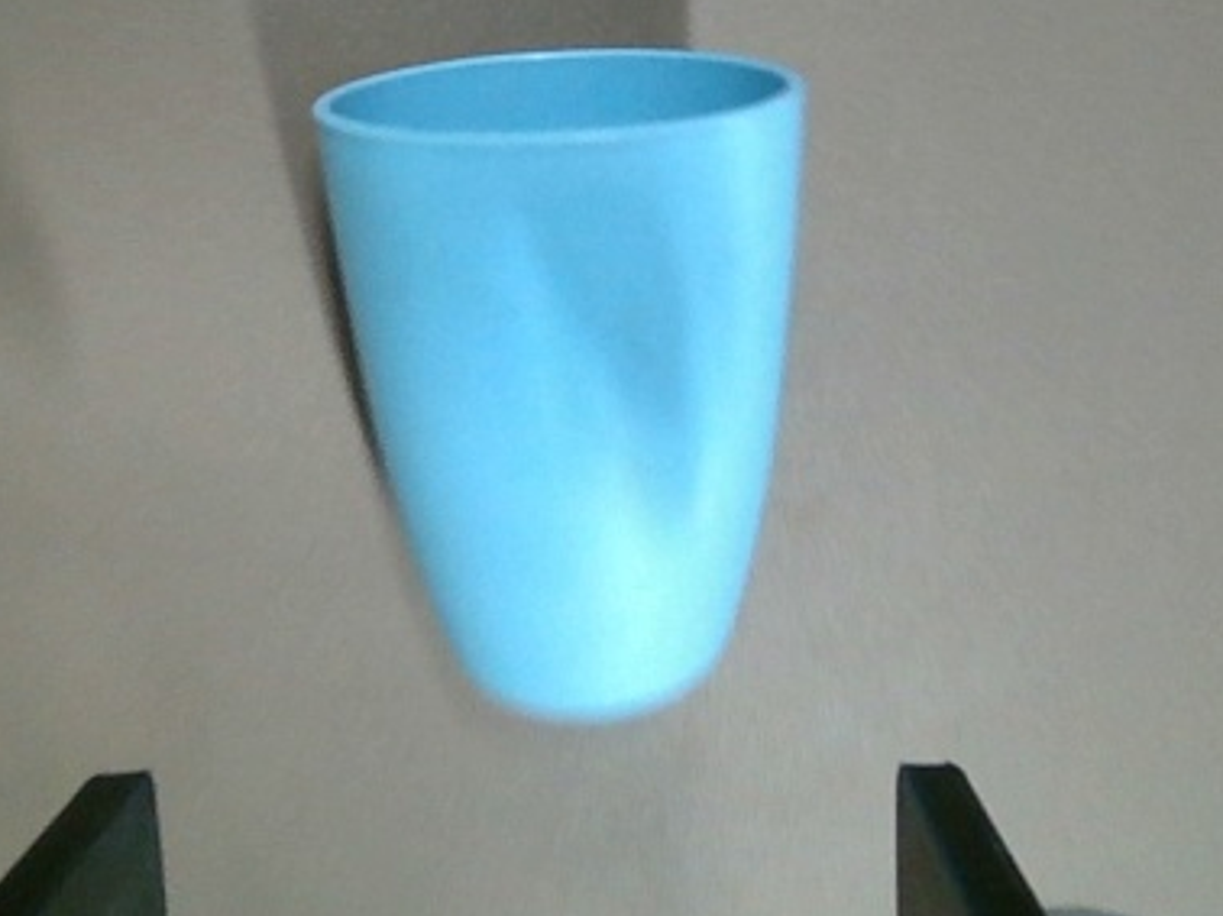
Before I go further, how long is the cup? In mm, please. In real life, the cup is about 126 millimeters long.
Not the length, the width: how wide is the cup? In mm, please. The cup has a width of 77 millimeters.
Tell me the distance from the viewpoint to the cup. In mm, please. The depth of the cup is 197 millimeters.
